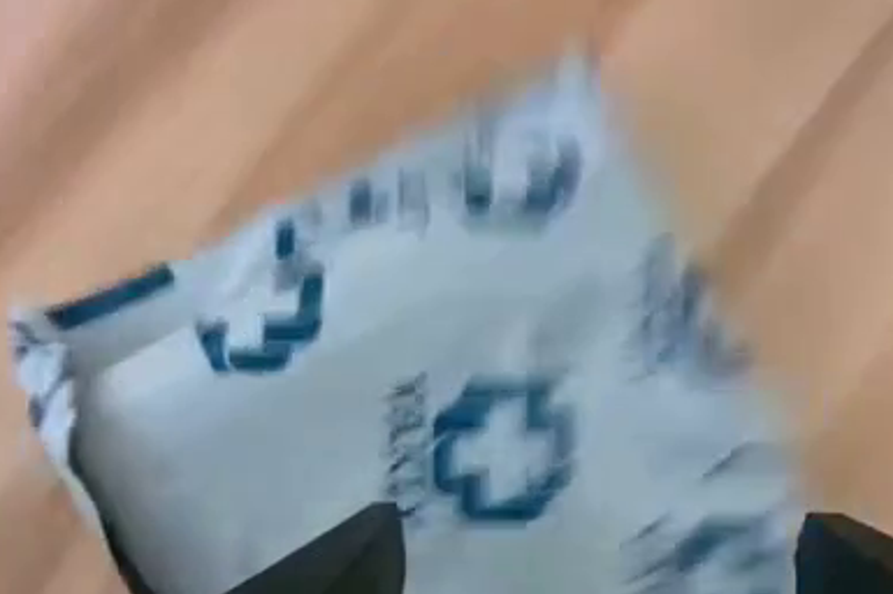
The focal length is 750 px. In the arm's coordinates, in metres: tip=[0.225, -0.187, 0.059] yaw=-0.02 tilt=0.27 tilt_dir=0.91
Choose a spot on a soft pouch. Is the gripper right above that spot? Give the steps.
Soft pouch: at (478, 467)
Spot straight below the gripper: (542, 464)
Error right in the picture ~ -0.014 m
Error up in the picture ~ 0.000 m
Picture right, in the arm's axes = (cos(yaw), sin(yaw)) = (cos(-0.02), sin(-0.02)) = (1.000, -0.020)
Picture up, in the arm's axes = (-sin(yaw), cos(yaw)) = (0.020, 1.000)
Move = error right * picture right + error up * picture up = -0.014 * (1.000, -0.020) + 0.000 * (0.020, 1.000) = (-0.014, 0.000) m
Target = tip + move = (0.225, -0.187) + (-0.014, 0.000) = (0.211, -0.187) m
Length of the move = sqrt((-0.014)**2 + 0.000**2) = 0.014 m
Lined up (within 0.02 m)? 0.014 < 0.02, so yes
